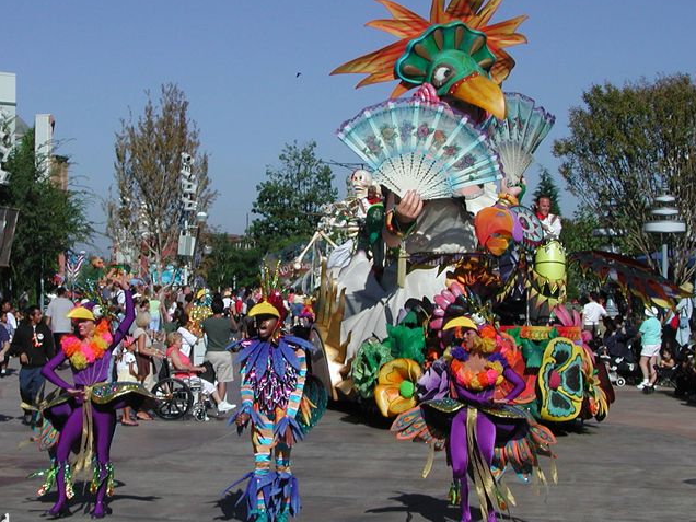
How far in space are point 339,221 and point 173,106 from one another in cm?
2562

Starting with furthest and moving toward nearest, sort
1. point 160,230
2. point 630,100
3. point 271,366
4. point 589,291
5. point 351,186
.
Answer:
point 160,230, point 630,100, point 589,291, point 351,186, point 271,366

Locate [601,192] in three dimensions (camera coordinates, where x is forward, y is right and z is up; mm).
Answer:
(38542, 7916, 2154)

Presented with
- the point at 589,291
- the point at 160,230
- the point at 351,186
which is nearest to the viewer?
the point at 351,186

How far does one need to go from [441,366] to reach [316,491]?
73.1 inches

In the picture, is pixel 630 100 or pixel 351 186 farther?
pixel 630 100

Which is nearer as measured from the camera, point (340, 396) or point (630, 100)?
point (340, 396)

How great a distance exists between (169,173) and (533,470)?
38180 millimetres

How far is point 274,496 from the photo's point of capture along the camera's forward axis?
878cm

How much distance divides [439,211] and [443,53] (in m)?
2.47

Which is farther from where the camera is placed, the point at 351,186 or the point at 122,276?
the point at 351,186

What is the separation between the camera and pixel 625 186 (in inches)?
1510

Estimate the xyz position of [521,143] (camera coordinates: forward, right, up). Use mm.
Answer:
(17234, 2425, 1638)

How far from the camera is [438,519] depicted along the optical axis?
956 centimetres

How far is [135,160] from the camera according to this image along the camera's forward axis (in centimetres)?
4656

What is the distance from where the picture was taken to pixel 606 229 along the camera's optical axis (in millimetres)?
38382

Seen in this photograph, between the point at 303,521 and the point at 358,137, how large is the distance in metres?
6.18

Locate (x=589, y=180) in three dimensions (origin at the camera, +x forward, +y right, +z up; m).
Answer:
(38.63, 7.56, 2.54)

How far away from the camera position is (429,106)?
47.7ft

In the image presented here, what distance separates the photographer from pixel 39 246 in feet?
124

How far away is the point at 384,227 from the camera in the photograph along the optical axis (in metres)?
15.9

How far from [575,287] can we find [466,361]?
3705cm

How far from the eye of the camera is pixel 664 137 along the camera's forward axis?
124 ft
